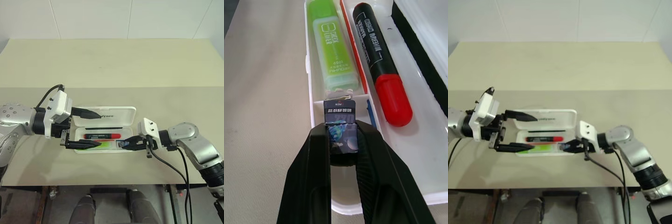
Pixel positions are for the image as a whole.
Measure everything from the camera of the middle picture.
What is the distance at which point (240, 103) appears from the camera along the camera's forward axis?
151 millimetres

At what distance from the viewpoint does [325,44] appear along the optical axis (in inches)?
5.56

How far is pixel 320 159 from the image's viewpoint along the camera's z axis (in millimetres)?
66

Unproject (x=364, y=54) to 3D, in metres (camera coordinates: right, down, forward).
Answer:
(0.024, -0.050, 0.160)

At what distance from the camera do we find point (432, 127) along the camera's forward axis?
13.0 cm

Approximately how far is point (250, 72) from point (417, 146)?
0.154m

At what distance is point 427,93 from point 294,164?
0.119 m

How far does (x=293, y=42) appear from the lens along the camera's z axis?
0.603 feet

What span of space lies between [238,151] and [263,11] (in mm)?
175

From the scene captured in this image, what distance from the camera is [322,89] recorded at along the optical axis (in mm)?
143

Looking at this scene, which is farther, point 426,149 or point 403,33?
point 403,33

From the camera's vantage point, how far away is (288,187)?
6.0 centimetres

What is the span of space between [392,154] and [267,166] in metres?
0.087

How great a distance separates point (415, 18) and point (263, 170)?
6.43 inches

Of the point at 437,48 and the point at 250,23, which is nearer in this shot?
the point at 437,48

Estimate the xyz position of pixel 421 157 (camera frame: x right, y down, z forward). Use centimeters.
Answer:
(5.5, 2.9, 12.2)

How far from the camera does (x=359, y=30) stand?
161 mm

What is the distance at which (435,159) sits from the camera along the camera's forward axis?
0.394 feet

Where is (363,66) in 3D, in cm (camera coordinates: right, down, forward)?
(2.4, -3.9, 16.1)

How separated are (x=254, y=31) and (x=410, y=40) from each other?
0.524 ft
